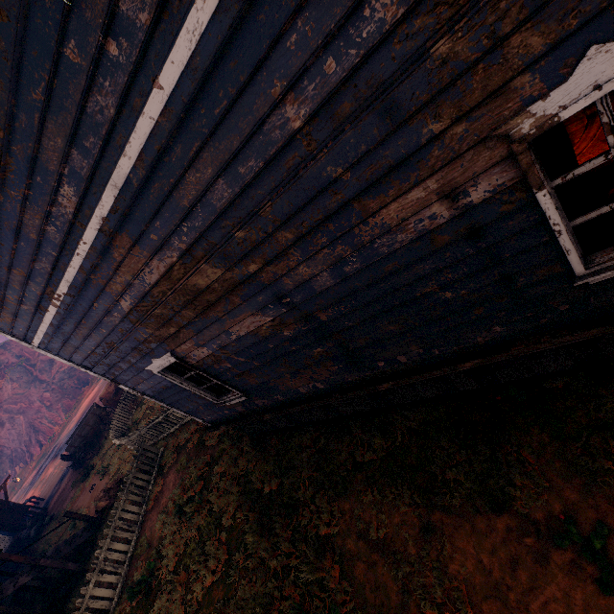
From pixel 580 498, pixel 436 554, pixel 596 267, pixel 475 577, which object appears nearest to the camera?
pixel 596 267

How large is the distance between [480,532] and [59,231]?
601 centimetres

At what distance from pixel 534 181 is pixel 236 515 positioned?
25.7 ft

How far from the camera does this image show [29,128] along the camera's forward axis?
2488mm

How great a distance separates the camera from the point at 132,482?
33.3 ft

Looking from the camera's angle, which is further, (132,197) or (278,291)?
(278,291)

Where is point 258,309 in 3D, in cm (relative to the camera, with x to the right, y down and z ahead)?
(-60, 3, 378)

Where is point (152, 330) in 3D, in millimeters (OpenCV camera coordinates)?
(-2318, 352, 4594)

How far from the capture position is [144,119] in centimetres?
228

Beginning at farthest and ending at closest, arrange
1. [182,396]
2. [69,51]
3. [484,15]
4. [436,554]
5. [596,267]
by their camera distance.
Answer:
[182,396] → [436,554] → [596,267] → [69,51] → [484,15]

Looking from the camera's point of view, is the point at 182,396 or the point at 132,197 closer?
the point at 132,197

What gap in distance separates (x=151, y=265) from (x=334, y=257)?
2123 mm

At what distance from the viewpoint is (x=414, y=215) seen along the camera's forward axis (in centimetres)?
252

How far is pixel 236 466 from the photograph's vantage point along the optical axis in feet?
25.8

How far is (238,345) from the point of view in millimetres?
4531

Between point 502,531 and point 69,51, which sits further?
point 502,531

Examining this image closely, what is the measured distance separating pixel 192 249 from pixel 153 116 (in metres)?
1.27

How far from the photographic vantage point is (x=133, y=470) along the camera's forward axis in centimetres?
1031

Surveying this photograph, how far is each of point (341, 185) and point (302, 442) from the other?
5677mm

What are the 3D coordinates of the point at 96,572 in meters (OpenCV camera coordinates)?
(-5.57, 7.01, 8.12)

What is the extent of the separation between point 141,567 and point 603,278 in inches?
455

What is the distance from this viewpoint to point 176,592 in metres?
6.62

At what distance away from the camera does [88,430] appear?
18.6 meters
